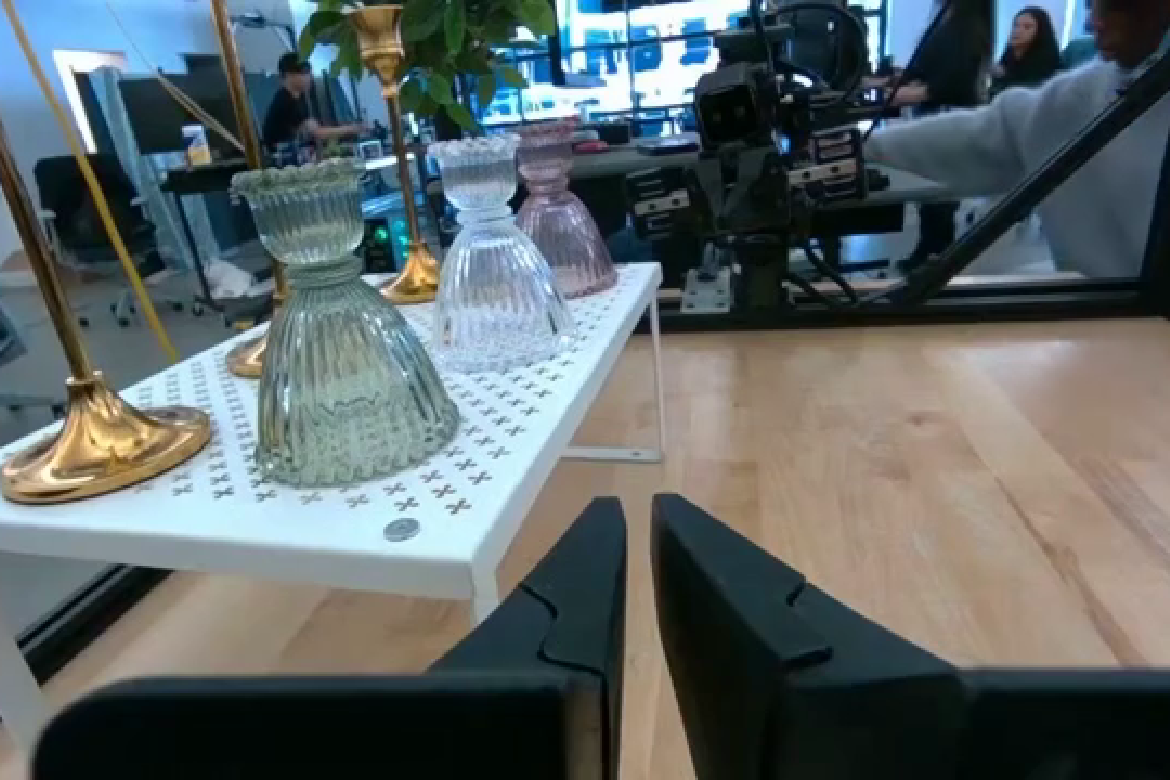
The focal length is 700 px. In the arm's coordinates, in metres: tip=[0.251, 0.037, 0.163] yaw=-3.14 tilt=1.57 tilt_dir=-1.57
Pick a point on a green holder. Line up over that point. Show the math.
Green holder: at (332, 336)
Going straight down, the gripper lands: below the image
Error right in the image: about -0.081 m
Error up in the image: about 0.112 m
Image right, in the arm's axes = (cos(yaw), sin(yaw)) = (cos(-3.14), sin(-3.14)) = (-1.000, -0.002)
Image up, in the arm's axes = (-sin(yaw), cos(yaw)) = (0.002, -1.000)
Move = error right * image right + error up * image up = -0.081 * (-1.000, -0.002) + 0.112 * (0.002, -1.000) = (0.081, -0.112) m
Target = tip + move = (0.251, 0.037) + (0.081, -0.112) = (0.332, -0.075) m
Length of the move = sqrt(0.081^2 + (-0.112)^2) = 0.138 m
Already lined up (within 0.02 m)? 0.138 >= 0.02, so no
